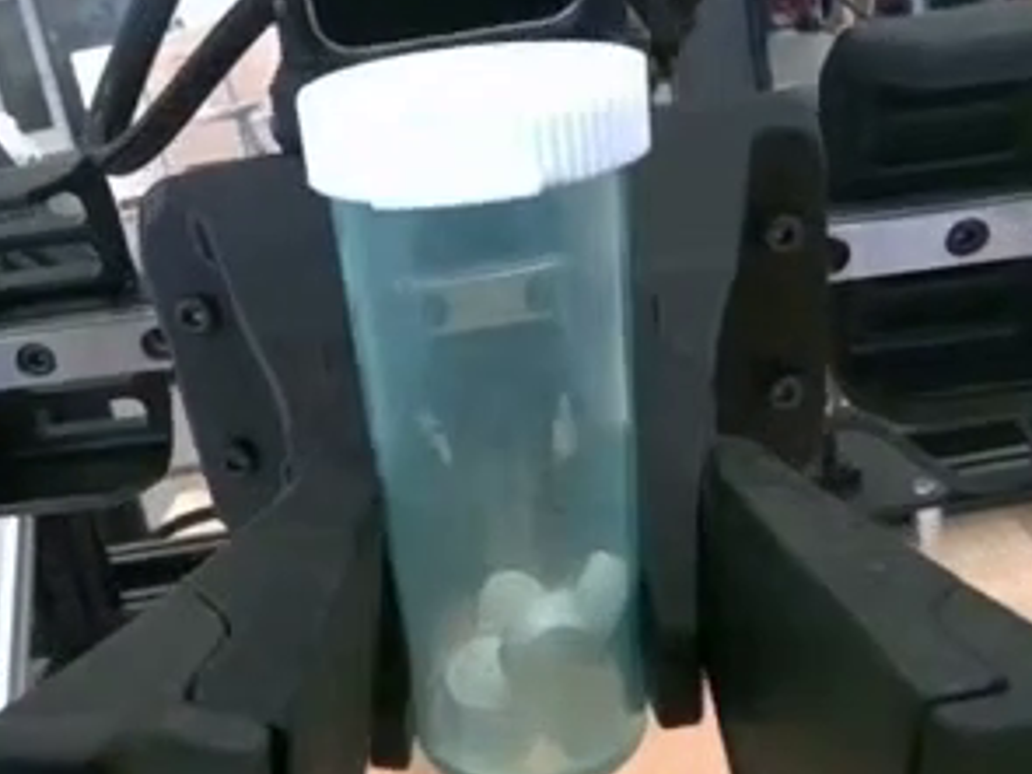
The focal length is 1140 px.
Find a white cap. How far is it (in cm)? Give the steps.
Position in the image: (463, 124)
Edge pixels: (304, 140), (648, 108)
Apparent size = sqrt((648 - 304)^2 + (140 - 108)^2) = 345 px
True size: about 2.7 cm
Distance from the camera = focal length * true size / apparent size = 1140 * 2.7 / 345 = 8.9 cm
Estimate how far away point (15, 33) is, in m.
4.661
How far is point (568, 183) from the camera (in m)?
0.085
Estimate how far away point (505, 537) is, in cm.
9.4
